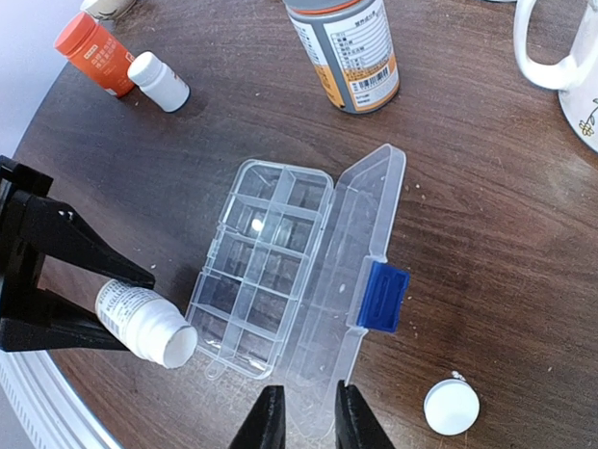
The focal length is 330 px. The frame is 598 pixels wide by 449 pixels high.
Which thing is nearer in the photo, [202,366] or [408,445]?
[408,445]

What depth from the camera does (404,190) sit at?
190 mm

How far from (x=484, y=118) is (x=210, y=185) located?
203 millimetres

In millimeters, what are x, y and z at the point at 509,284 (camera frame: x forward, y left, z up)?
(153, -117, -33)

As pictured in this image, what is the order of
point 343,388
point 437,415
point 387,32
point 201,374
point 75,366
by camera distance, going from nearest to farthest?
point 343,388, point 437,415, point 387,32, point 201,374, point 75,366

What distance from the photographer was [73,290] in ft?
0.874

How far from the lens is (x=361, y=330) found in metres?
0.116

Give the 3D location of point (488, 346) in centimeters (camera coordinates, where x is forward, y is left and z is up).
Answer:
(14.8, -10.2, -6.6)

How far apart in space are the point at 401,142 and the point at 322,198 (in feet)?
0.210

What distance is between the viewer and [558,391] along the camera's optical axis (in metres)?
0.124

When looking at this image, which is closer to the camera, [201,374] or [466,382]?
[466,382]

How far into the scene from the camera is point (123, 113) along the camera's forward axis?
1.052 ft

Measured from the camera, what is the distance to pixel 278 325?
0.624ft

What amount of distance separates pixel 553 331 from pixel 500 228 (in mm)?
68

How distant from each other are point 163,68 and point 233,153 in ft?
0.360

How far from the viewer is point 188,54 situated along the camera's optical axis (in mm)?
313

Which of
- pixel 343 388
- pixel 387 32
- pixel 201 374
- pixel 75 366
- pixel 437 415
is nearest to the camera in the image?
pixel 343 388

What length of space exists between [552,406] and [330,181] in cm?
19.0

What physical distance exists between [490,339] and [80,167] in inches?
16.63

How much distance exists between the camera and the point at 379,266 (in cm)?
11.9

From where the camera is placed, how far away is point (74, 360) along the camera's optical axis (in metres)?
0.242

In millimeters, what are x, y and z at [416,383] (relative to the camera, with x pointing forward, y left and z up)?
(155, -63, -86)

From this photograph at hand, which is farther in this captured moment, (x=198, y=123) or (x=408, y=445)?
(x=198, y=123)
